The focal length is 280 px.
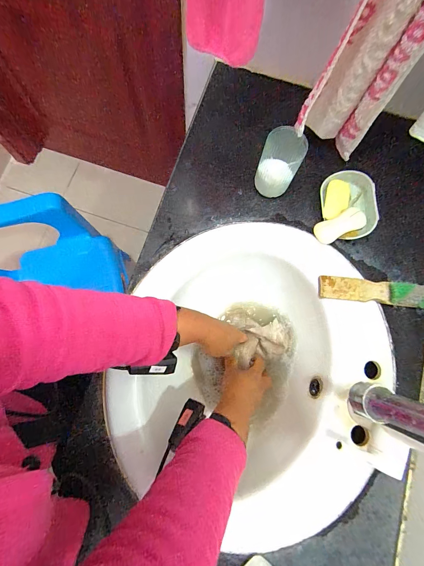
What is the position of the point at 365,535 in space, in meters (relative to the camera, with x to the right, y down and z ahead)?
(0.229, 0.377, 0.421)

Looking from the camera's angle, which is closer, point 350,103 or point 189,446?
point 189,446

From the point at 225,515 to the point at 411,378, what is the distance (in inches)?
14.66

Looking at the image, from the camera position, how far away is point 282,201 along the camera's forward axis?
0.520m

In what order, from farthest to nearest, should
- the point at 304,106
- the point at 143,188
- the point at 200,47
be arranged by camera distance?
the point at 143,188
the point at 304,106
the point at 200,47

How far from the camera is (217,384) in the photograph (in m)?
0.539

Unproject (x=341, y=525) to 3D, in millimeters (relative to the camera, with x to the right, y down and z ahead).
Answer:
(193, 362, 422)

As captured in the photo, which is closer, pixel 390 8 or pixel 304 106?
pixel 390 8

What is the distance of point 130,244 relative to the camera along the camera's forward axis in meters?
1.358

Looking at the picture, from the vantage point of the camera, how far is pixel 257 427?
0.526 metres

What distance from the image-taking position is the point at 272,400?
54.4 cm

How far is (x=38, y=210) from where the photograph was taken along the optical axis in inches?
32.58

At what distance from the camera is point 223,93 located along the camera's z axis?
0.556 metres

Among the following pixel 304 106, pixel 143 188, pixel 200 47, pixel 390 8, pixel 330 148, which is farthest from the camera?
pixel 143 188

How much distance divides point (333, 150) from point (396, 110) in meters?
0.170

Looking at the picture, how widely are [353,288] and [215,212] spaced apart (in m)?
0.272

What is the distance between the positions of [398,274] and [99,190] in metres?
1.383

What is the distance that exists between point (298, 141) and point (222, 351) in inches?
14.13

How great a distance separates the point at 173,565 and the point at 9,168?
5.418 feet

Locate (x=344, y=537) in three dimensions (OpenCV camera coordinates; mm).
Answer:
(196, 378, 419)

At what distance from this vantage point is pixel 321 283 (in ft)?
1.542

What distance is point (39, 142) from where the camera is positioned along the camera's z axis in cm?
131.7

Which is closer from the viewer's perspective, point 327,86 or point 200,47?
point 200,47
